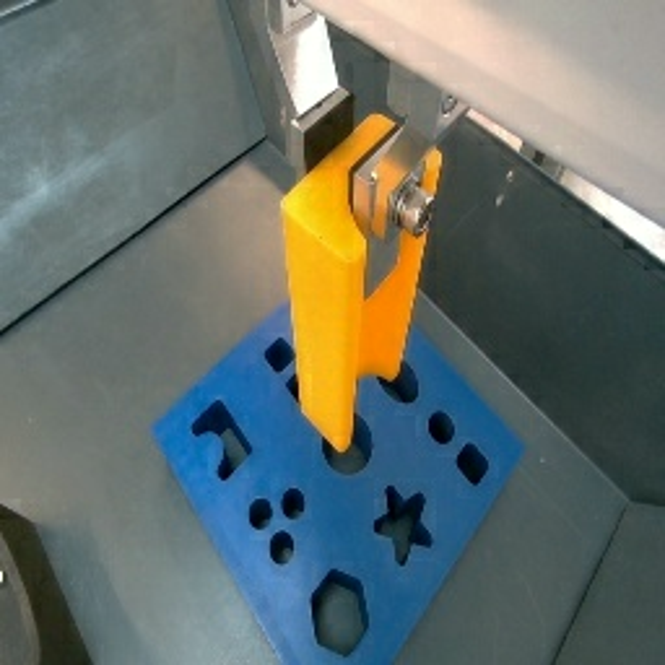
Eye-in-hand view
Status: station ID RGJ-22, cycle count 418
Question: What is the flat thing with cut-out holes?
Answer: A blue shape board

Question: how far apart pixel (359, 513) and pixel (177, 388)
Answer in cm.
Answer: 21.3 cm

Question: Pixel (331, 523) to pixel (629, 253), how far? Answer in cm.
Answer: 27.4 cm

Question: Report the point-to-point distance between pixel (110, 468) and the blue board at (463, 500). Answer in cm.
Answer: 31.8 cm

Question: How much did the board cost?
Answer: I can't tell its price from the photo.

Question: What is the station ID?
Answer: RGJ-22

Question: What's the length of the vector from pixel (81, 640) to pixel (372, 429)? Answer in cm.
Answer: 26.6 cm

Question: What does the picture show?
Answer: An orange gripper finger hangs above a blue board with star, hexagon, round and other cut-outs, on a grey surface with dark grey walls.

